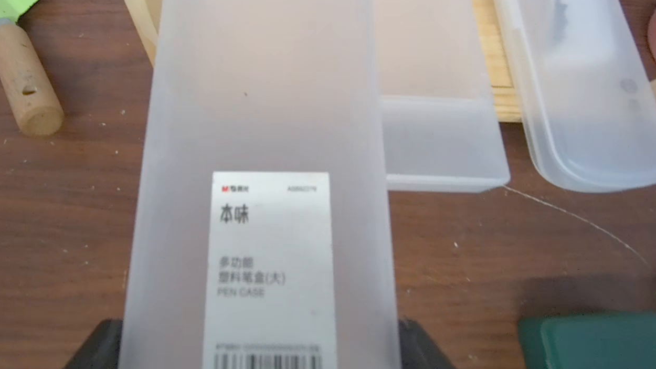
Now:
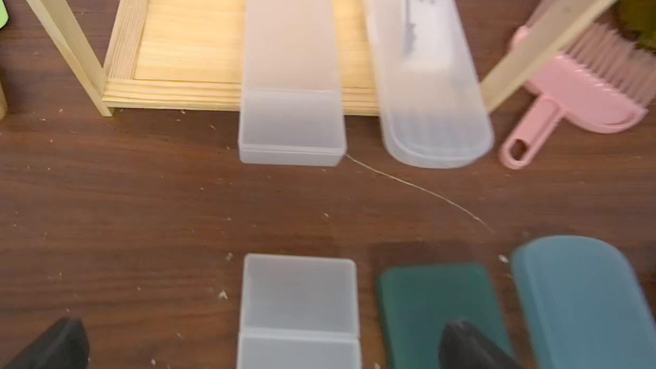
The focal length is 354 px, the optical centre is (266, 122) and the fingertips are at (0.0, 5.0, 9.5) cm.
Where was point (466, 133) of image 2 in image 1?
[641, 151]
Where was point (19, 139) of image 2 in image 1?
[76, 151]
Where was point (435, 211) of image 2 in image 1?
[580, 238]
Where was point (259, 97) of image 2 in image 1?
[395, 108]
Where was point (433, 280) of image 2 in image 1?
[604, 337]
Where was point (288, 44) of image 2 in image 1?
[420, 34]
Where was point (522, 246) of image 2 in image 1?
out of view
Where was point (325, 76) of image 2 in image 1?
[472, 79]
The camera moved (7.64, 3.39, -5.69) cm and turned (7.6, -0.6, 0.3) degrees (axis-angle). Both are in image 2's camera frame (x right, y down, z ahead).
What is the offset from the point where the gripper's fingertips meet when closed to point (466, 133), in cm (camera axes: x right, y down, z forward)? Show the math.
Match in image 1: (641, 151)
Lens distortion: small
With the camera's turn undone = (641, 151) rotated by (-7.6, 0.6, -0.3) degrees = (657, 198)
Parallax in x = 657 − 466 = 191 px
Pixels from centre = 657 − 266 = 391 px
Depth = (focal length × move right − pixels from centre × move ahead) / parallax = (354 × 7.64 − 391 × (-5.69)) / 191 = (2704.56 − (-2224.79)) / 191 = 4929.35 / 191 = 25.8 cm
Right of the camera = (x − centre x) × depth / focal length = (466 − 266) × 25.8 / 354 = 14.6 cm
Down from the camera = (y − centre y) × depth / focal length = (133 − 122) × 25.8 / 354 = 0.8 cm
From the fingertips = (right, down, depth) − fingertips = (14.6, 0.8, 25.8) − (0.0, 5.0, 9.5) = (14.6, -4.2, 16.3) cm
Between the fingers? no
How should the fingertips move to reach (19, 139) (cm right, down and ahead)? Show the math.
Match in image 1: (76, 151)
Lens distortion: small
With the camera's turn undone = (76, 151) rotated by (-7.6, 0.6, -0.3) degrees = (77, 200)
Parallax in y = 200 − 139 = 61 px
Pixels from centre = 200 − 122 = 78 px
Depth = (focal length × move down − pixels from centre × move ahead) / parallax = (354 × 3.39 − 78 × (-5.69)) / 61 = (1200.06 − (-443.82)) / 61 = 1643.88 / 61 = 26.9 cm
Right of the camera ≈ -18.9 cm
Down from the camera ≈ 1.2 cm
From the fingertips = (right, down, depth) − fingertips = (-18.9, 1.2, 26.9) − (0.0, 5.0, 9.5) = (-18.9, -3.8, 17.4) cm
Between the fingers? no
